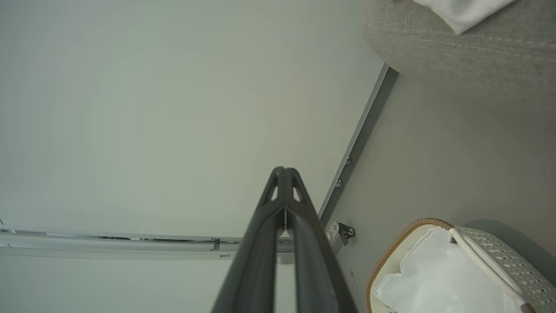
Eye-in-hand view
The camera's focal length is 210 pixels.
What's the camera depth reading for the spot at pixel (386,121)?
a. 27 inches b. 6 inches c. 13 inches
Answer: a.
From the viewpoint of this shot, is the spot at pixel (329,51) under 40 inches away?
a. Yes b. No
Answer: a.
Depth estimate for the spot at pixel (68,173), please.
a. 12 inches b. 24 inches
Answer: b.
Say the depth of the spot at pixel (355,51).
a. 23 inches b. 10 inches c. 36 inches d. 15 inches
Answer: a.
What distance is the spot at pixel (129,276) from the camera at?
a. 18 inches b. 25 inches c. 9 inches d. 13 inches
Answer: b.
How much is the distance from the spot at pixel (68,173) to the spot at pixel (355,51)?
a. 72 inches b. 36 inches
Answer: b.
